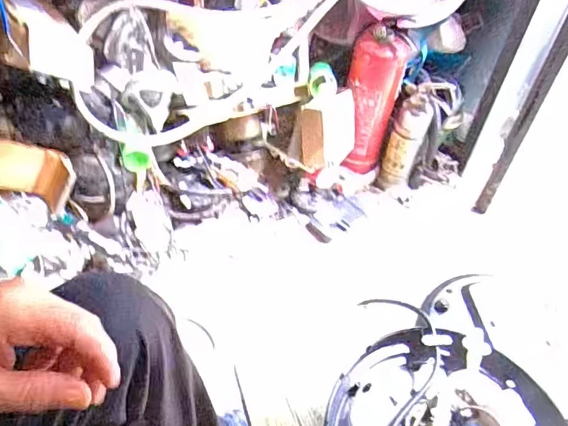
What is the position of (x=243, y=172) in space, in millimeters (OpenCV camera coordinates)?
(-109, -111, 1289)

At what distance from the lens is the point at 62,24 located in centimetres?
98.4

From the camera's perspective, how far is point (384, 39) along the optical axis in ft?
4.10

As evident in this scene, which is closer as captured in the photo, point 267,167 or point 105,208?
point 105,208

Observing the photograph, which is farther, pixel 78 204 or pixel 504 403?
pixel 78 204

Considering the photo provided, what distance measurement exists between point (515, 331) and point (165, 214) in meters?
0.90

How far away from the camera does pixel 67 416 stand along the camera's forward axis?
0.43 m

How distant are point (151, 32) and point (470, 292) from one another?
1.04m

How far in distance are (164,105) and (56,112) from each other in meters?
0.24

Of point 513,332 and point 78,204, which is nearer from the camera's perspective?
point 513,332

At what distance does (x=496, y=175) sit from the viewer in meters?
1.40

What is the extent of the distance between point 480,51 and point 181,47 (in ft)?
2.86

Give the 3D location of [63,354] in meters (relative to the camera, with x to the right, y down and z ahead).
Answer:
(-0.154, 0.099, 0.333)

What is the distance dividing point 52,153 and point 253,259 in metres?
0.54

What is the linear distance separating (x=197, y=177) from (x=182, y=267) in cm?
24.3

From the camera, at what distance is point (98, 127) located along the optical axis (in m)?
1.04

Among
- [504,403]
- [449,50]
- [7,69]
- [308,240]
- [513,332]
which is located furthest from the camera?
[449,50]

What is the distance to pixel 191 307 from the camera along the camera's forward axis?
3.781 feet

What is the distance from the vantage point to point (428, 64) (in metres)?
1.44

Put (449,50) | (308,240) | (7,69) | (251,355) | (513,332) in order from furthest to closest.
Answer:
(449,50) → (308,240) → (251,355) → (7,69) → (513,332)

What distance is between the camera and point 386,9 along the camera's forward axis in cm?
131.7

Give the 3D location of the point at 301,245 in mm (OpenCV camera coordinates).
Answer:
(48, 89, 1293)

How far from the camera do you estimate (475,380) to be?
0.43 m
